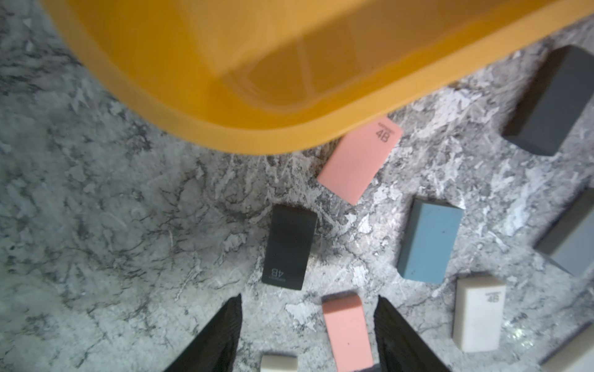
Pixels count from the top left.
Question: When handing tools across in bottom-to-top image order, which of the pink eraser near [347, 332] or the black eraser near [289, 246] passes over first?
Answer: the pink eraser

Question: With y growing downward, would a filter keeping objects whose y is smaller than the y of the pink eraser near [347, 332] keep the black eraser near [289, 246]?
Answer: yes

